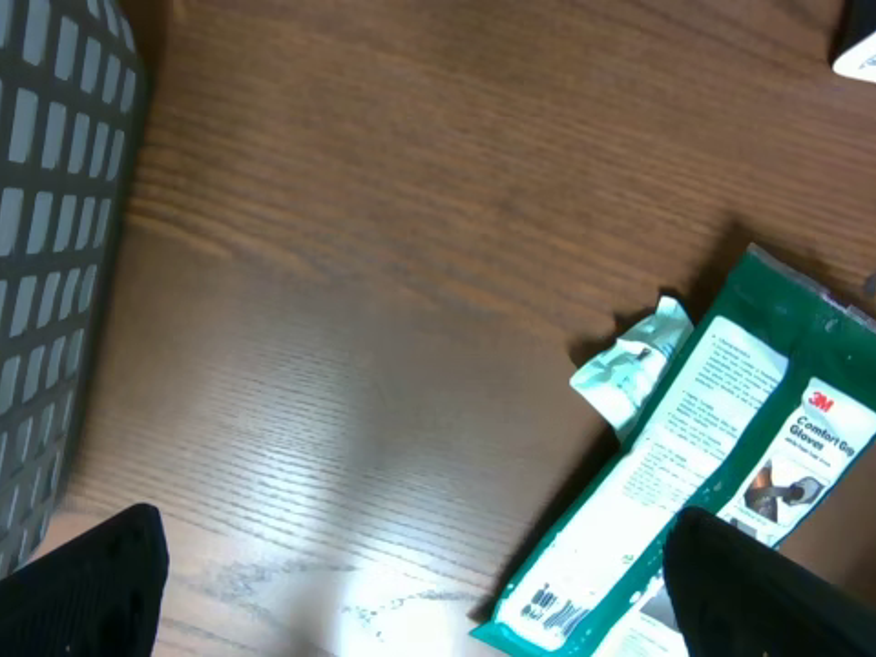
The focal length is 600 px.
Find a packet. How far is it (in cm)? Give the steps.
Position in the image: (615, 380)
Opposite edges: (597, 408), (691, 324)
Apparent size = sqrt((691 - 597)**2 + (408 - 324)**2) = 126 px
Physical size ~ 7.6 cm
Distance = focal length * physical size / apparent size = 600 * 7.6 / 126 = 36.2 cm
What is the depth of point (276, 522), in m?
0.394
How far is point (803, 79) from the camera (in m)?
0.357
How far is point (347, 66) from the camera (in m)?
0.355
